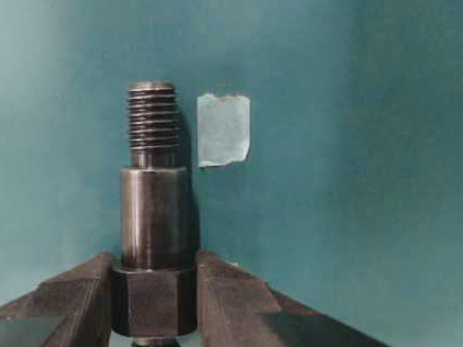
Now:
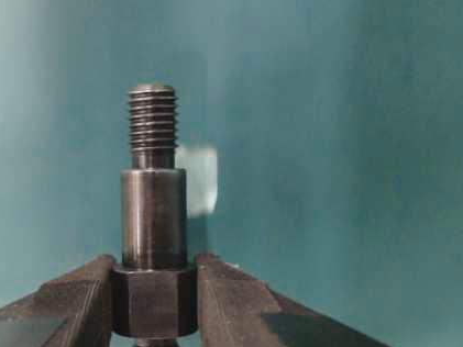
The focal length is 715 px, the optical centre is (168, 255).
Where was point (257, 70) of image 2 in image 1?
[274, 24]
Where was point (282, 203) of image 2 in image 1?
[296, 177]
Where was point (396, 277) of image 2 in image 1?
[418, 258]
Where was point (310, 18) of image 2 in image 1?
out of view
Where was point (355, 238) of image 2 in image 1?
[376, 216]
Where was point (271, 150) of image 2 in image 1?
[286, 118]
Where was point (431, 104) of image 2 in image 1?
out of view
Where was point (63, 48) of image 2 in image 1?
out of view
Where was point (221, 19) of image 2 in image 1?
out of view
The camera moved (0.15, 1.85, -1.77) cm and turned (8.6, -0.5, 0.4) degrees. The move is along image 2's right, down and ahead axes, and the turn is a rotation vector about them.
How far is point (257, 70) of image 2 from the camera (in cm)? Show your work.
Same point in image 1: (274, 24)
Lens distortion: small
With the camera's turn undone = (274, 24) rotated by (-8.6, 0.5, -0.4) degrees = (275, 137)
Parallax in y = 137 − 70 = 67 px
Pixels from centre = 137 − 255 = -118 px
Depth = (focal length × move down − pixels from centre × move ahead) / parallax = (715 × 1.85 − (-118) × (-1.77)) / 67 = (1322.75 − 208.86) / 67 = 1113.89 / 67 = 16.6 cm
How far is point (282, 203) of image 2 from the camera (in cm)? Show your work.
Same point in image 1: (296, 177)
Lens distortion: small
With the camera's turn undone = (296, 177) rotated by (-8.6, 0.5, -0.4) degrees = (302, 284)
Parallax in y = 284 − 203 = 81 px
Pixels from centre = 284 − 255 = 29 px
Depth = (focal length × move down − pixels from centre × move ahead) / parallax = (715 × 1.85 − 29 × (-1.77)) / 81 = (1322.75 − (-51.33)) / 81 = 1374.08 / 81 = 17.0 cm
